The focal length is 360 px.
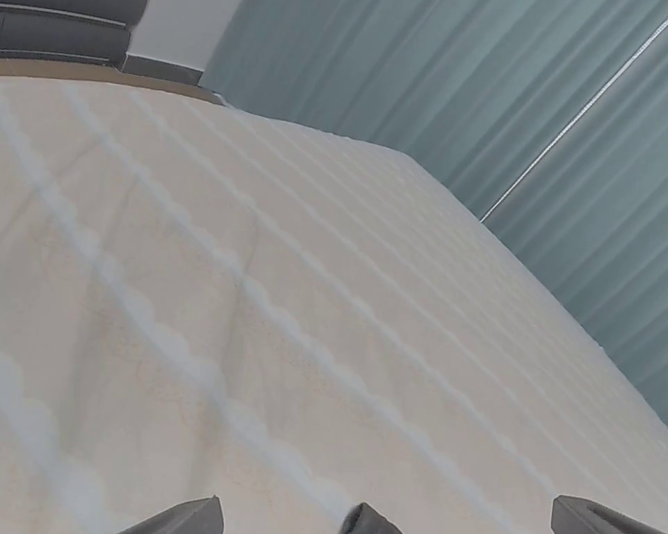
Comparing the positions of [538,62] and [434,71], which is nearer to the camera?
[538,62]

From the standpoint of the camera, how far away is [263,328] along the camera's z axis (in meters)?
0.215

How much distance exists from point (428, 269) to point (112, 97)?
411 mm

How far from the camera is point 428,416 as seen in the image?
9.11 inches

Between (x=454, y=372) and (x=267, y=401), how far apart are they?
189mm

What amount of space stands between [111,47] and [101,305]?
1.966 meters

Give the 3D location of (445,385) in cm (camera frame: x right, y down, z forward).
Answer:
(9.1, 9.6, 27.5)

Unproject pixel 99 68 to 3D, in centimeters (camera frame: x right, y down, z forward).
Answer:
(-110.2, -95.2, 148.3)

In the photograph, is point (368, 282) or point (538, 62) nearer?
point (368, 282)

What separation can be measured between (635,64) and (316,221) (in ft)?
4.663

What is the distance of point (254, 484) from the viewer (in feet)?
0.444

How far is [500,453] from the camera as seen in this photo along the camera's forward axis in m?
0.240

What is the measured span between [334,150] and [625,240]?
3.827 ft

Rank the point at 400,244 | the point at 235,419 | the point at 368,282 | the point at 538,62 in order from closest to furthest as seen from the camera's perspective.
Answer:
the point at 235,419 → the point at 368,282 → the point at 400,244 → the point at 538,62

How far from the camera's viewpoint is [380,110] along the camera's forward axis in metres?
1.488

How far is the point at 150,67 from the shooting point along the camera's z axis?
5.642ft

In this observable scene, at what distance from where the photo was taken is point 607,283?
45.40 inches

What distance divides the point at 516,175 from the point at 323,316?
4.229 ft

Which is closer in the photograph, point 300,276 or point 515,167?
point 300,276

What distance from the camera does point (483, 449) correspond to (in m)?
0.234

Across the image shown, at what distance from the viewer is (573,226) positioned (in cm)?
119.1

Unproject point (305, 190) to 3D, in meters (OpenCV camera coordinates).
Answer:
(-0.034, -0.089, 0.423)

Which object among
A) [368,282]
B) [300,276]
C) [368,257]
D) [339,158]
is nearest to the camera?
[300,276]
